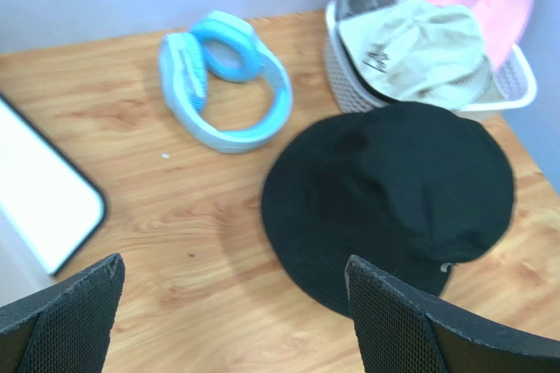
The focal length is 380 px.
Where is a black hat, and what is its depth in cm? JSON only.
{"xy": [388, 191], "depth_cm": 31.2}
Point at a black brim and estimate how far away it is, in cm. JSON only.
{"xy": [315, 238], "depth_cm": 38.9}
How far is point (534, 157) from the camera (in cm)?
70.2
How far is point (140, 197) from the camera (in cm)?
52.1
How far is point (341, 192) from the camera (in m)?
0.345
